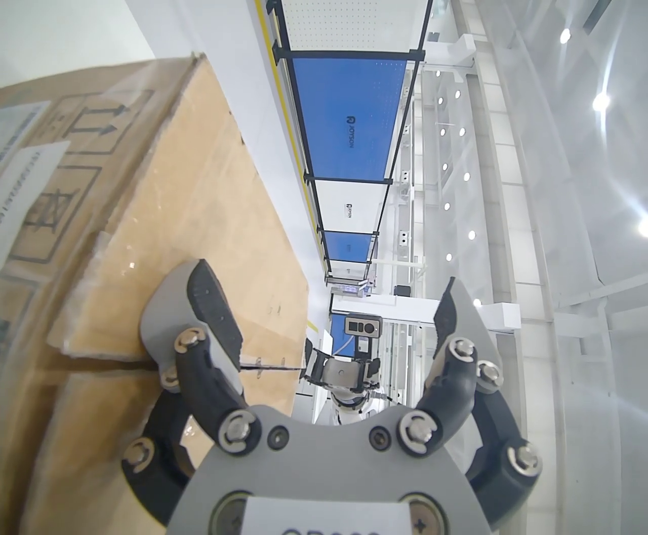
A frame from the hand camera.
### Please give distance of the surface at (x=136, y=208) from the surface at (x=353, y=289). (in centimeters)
roughly 674.1 cm

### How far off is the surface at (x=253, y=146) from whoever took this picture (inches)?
Somewhere near 70.3 in.

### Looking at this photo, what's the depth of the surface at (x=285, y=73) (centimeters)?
Roughly 205.3 cm.

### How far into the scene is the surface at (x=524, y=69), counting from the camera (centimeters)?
Its depth is about 506.0 cm.

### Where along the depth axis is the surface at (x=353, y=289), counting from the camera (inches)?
Estimated at 265.7 in.

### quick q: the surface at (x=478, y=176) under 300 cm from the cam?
no

